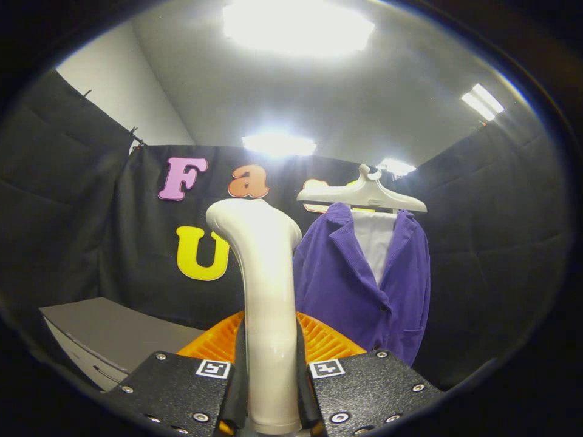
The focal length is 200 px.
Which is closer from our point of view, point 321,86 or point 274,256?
point 274,256

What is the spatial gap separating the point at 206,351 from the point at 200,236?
971mm

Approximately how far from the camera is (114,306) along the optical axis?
1.199 feet

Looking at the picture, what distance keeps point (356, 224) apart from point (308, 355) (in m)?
0.42

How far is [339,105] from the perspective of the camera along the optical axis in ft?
6.26

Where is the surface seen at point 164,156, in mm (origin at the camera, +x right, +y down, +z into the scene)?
(-771, -455, 1002)

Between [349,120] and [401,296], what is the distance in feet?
8.09

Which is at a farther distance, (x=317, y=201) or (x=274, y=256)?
(x=317, y=201)

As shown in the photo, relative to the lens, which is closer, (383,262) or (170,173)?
(383,262)

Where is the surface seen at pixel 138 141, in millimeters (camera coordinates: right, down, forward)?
(-1017, -631, 956)

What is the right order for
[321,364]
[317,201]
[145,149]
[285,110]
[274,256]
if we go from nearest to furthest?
[321,364], [274,256], [317,201], [145,149], [285,110]

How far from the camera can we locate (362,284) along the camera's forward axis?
0.39 m

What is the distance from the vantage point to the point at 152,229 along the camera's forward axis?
2.818 ft

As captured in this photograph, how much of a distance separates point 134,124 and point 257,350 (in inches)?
72.50

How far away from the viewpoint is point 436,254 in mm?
761

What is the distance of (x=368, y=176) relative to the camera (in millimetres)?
526

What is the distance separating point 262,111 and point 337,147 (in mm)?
1337

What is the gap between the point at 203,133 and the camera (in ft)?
8.02

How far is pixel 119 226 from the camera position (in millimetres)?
761

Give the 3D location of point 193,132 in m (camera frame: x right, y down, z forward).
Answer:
(-1.366, -1.448, 2.367)

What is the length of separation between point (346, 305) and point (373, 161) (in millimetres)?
3378

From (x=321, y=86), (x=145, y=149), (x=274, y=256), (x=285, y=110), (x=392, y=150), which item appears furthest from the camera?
(x=392, y=150)

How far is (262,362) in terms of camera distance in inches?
3.12
